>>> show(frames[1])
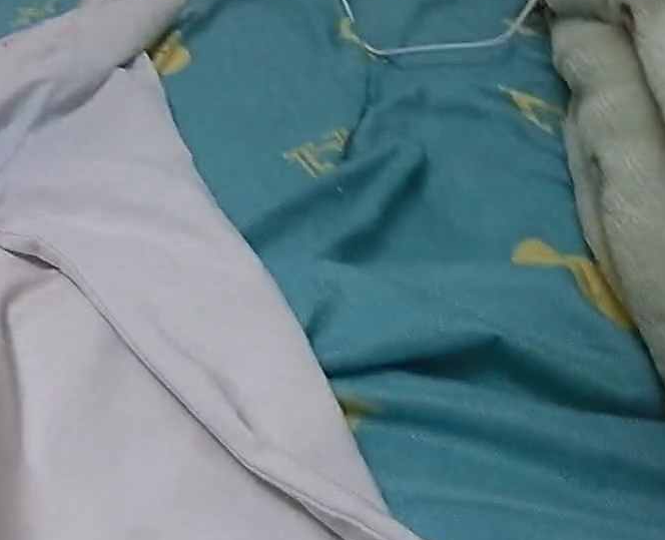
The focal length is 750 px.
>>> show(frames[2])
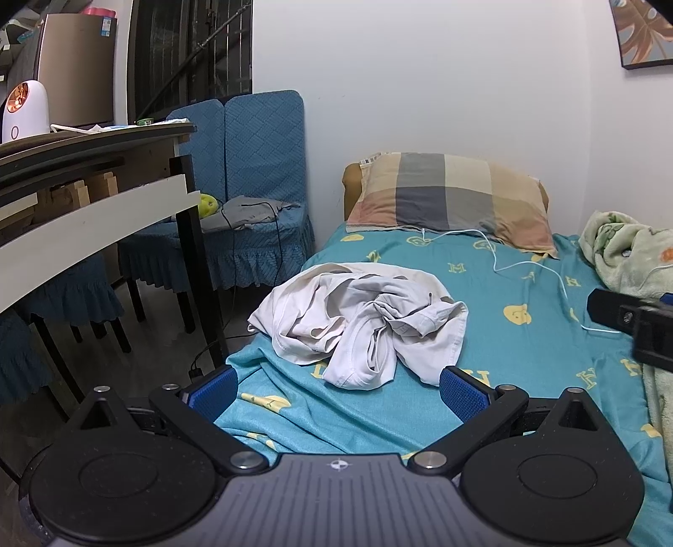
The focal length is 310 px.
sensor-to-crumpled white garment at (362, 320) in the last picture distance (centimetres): 45.3
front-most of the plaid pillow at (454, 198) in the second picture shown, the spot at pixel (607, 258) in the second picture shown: spot at pixel (607, 258) in the second picture shown
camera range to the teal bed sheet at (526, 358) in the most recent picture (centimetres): 42.0
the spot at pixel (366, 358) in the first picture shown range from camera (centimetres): 25.5
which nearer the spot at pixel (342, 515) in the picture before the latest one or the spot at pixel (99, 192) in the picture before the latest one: spot at pixel (342, 515) in the picture before the latest one
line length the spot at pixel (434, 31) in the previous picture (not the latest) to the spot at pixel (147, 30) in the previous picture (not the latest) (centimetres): 22.1
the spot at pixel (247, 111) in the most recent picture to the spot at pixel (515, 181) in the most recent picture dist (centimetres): 113.2
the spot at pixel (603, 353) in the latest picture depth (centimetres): 41.8
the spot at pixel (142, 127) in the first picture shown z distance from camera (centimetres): 38.2
